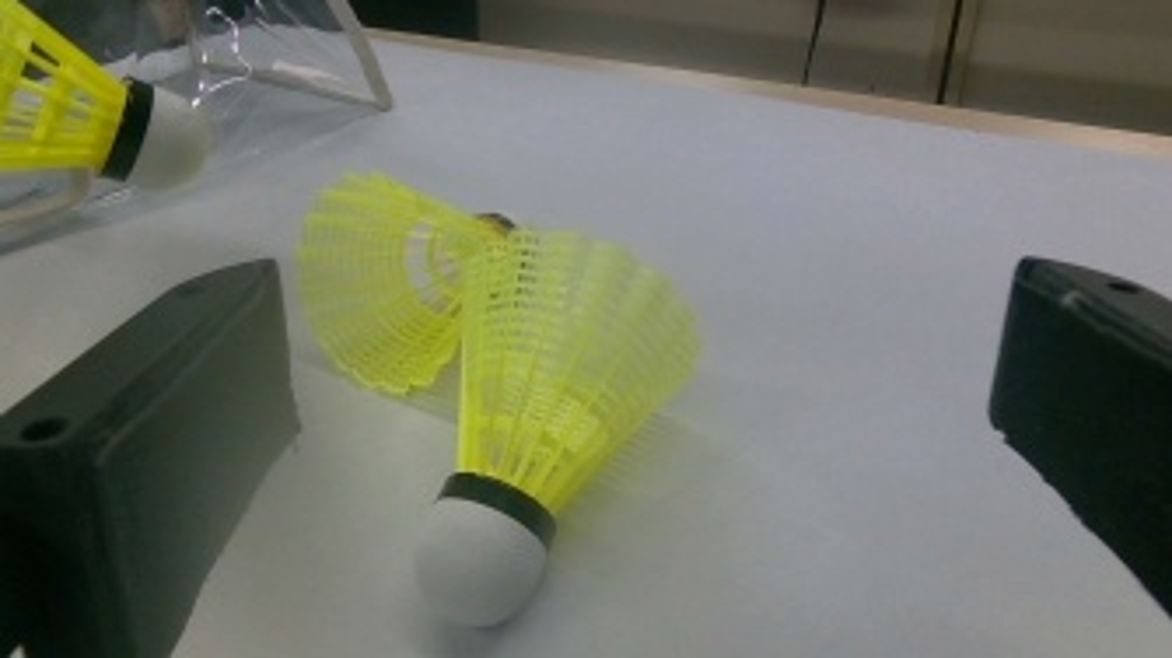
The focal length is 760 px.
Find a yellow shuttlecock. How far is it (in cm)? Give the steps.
Position in the image: (582, 334)
Edge pixels: (531, 597), (594, 242)
Size in the image = √((594 − 531)² + (597 − 242)²) = 361 px
Actual size ≈ 7.7 cm
Distance = focal length × actual size / size in the image = 760 × 7.7 / 361 = 16.2 cm
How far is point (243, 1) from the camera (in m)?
0.41
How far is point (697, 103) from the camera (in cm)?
44.8
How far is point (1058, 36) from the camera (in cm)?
128.9
